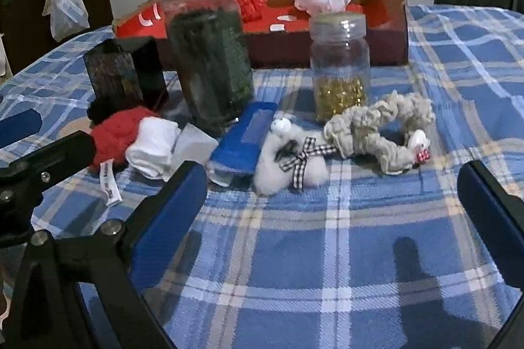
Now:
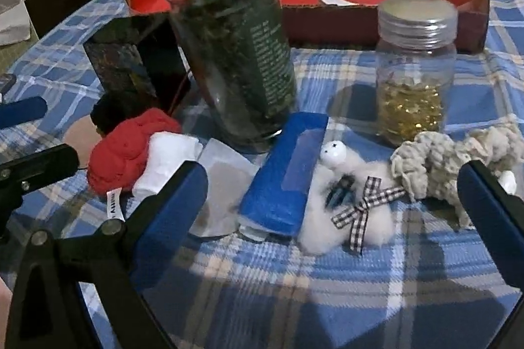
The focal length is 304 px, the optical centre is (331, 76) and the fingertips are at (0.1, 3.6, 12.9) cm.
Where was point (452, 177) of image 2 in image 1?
[369, 130]
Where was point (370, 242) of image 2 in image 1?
[309, 183]
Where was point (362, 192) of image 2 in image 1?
[302, 148]
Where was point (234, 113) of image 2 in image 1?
[206, 104]
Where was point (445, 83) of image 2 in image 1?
[364, 72]
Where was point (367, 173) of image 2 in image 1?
[305, 136]
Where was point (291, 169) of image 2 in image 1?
[248, 131]
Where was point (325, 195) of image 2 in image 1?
[274, 154]
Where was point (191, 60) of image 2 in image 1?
[177, 58]
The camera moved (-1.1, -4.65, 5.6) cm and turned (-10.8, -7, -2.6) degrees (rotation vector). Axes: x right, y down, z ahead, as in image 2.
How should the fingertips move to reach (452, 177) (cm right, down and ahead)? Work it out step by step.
Match in image 1: (369, 130)
Lens distortion: too large to triangulate
Depth ~ 12.9 cm
Right of the camera ~ 5.7 cm
Down from the camera ~ 4.7 cm
Offset = (right, down, depth) - fingertips = (5.7, 4.7, 12.9) - (0.1, 3.6, 12.9) = (5.6, 1.1, 0.0) cm
Would the fingertips close on that exact spot? no
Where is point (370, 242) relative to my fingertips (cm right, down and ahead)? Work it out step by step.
Match in image 1: (309, 183)
Lens distortion: too large to triangulate
Depth ~ 12.2 cm
Right of the camera ~ 1.8 cm
Down from the camera ~ 7.5 cm
Offset = (right, down, depth) - fingertips = (1.8, 7.5, 12.2) - (0.1, 3.6, 12.9) = (1.7, 3.9, -0.7) cm
Would the fingertips close on that exact spot? no
